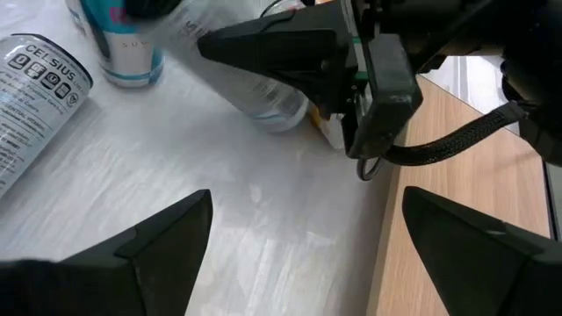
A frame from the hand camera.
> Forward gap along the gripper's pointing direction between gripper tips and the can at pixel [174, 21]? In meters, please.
Approximately 0.076 m.
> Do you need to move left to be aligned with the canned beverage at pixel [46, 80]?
Yes
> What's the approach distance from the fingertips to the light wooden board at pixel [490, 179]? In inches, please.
Looks like 7.2 in.
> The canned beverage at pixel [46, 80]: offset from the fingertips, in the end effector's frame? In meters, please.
Shift 0.160 m left, 0.038 m up and 0.090 m forward.
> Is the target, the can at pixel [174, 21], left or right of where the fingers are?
Hmm, left.
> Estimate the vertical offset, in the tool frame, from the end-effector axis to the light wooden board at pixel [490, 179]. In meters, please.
Move the gripper 0.074 m down.
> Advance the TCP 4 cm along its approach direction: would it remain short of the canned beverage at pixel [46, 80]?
Yes
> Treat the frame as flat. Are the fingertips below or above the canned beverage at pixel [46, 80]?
The fingertips appear below the canned beverage at pixel [46, 80] in the frame.
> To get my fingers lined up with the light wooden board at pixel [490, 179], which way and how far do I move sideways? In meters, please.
Best guess: 0.216 m right.
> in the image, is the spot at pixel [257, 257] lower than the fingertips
Yes.
